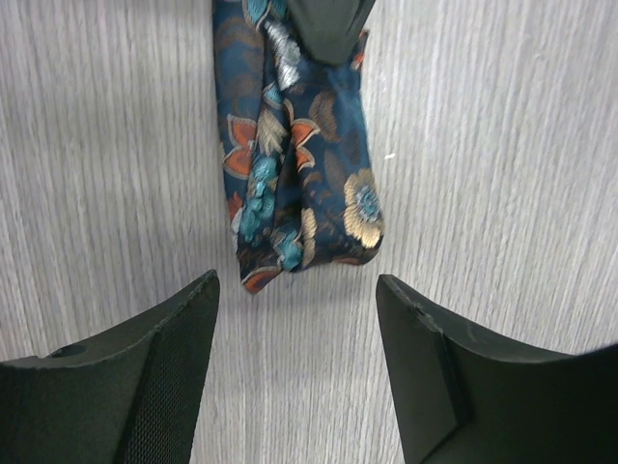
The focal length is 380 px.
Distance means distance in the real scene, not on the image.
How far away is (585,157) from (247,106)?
5.73 inches

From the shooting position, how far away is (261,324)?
0.173 m

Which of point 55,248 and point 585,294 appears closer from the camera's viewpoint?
point 55,248

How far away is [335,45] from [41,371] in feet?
0.386

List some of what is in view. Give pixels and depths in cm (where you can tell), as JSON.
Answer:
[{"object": "tie", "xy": [299, 184]}, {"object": "grey counter", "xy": [502, 145], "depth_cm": 15.9}]

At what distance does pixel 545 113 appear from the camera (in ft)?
0.514

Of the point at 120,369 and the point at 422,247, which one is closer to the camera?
the point at 120,369

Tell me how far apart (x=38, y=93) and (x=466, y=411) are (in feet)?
0.557

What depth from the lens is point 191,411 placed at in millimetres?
108

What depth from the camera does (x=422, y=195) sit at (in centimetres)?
16.2

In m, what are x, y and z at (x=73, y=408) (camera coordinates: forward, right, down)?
(0.053, -0.033, 0.025)

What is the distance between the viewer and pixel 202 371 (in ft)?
0.394

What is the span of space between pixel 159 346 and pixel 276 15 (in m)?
0.108

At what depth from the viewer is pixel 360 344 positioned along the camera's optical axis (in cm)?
18.1

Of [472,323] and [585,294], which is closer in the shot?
[472,323]

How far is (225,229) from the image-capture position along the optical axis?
0.523 feet

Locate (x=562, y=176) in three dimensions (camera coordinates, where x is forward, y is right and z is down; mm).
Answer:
(165, 111, -25)

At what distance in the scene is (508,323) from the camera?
0.184 metres
